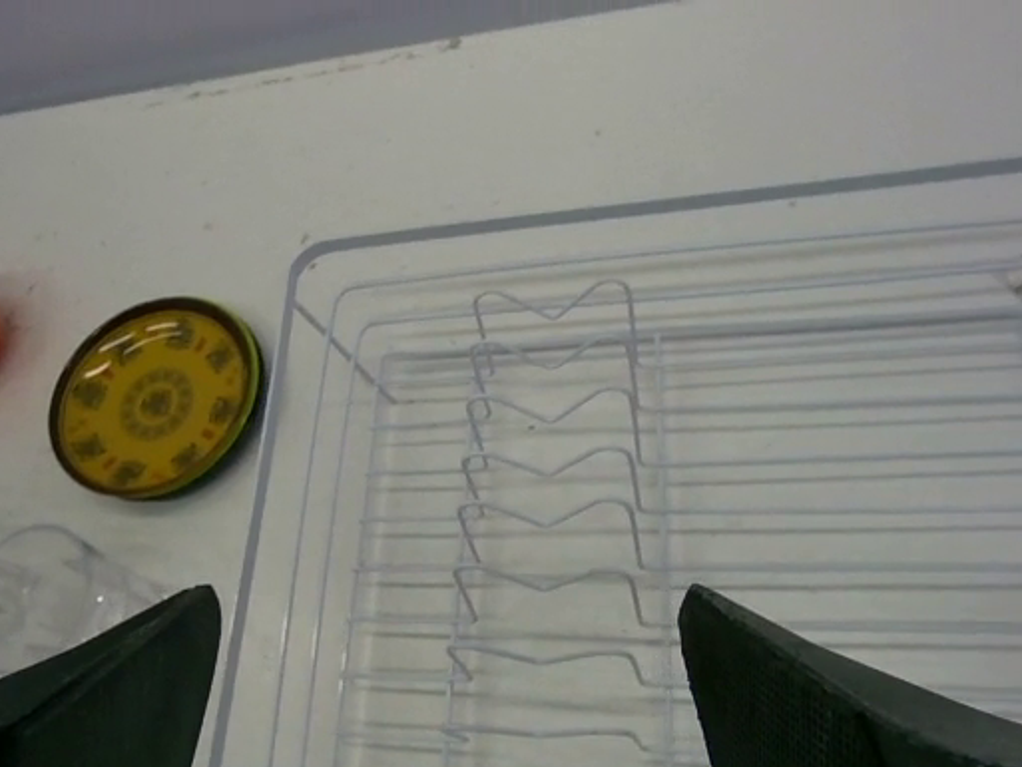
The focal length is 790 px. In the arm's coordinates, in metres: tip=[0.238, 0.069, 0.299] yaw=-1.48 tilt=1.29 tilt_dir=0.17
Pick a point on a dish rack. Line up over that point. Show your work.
Dish rack: pixel (542, 423)
Going straight down, the gripper lands at: (596, 736)
Offset right in the image ~ -0.019 m
Offset up in the image ~ 0.180 m
Image right, in the arm's axes = (cos(yaw), sin(yaw)) = (cos(-1.48), sin(-1.48)) = (0.091, -0.996)
Image up, in the arm's axes = (-sin(yaw), cos(yaw)) = (0.996, 0.091)
Move = offset right * image right + offset up * image up = -0.019 * (0.091, -0.996) + 0.180 * (0.996, 0.091) = (0.178, 0.035) m
Goal = tip + move = (0.238, 0.069) + (0.178, 0.035) = (0.416, 0.104) m
Distance to move = sqrt(0.178**2 + 0.035**2) = 0.181 m
Already lined up (within 0.02 m)? 0.181 >= 0.02, so no
